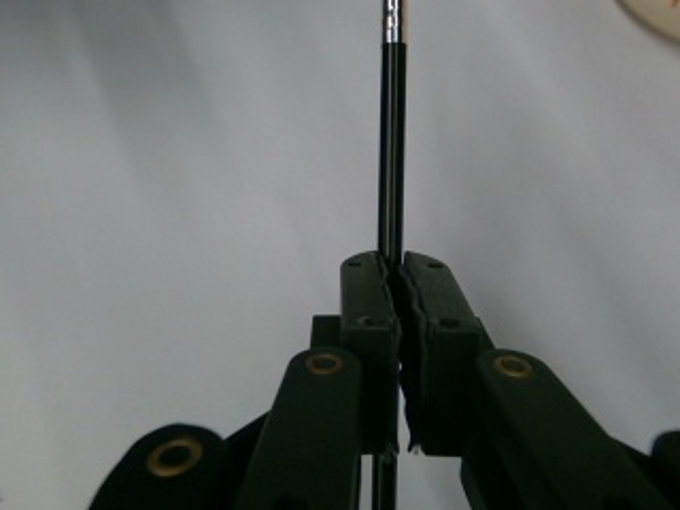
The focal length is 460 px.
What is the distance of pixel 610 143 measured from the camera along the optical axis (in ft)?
0.538

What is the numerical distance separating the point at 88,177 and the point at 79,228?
2.1 cm

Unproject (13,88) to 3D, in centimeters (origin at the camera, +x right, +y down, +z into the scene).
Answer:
(-14.2, -7.3, 20.1)

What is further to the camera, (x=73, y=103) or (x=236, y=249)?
(x=73, y=103)

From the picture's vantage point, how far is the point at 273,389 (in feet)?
0.521

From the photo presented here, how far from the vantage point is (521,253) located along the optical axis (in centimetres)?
15.9

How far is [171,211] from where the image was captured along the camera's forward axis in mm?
179

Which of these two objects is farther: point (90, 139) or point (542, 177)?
point (90, 139)

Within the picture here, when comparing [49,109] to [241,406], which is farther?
[49,109]

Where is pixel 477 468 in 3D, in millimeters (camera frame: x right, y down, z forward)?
(20, 31, 67)

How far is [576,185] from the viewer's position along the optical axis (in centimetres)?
16.2

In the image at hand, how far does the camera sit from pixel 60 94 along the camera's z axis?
0.198 m

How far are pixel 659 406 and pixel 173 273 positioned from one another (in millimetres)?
170

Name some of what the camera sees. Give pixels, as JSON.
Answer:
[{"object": "black handle", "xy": [389, 160]}]

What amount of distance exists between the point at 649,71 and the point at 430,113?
0.082 meters

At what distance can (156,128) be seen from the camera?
0.189 meters

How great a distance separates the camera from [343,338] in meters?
0.075

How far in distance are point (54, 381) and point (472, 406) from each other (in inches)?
6.34
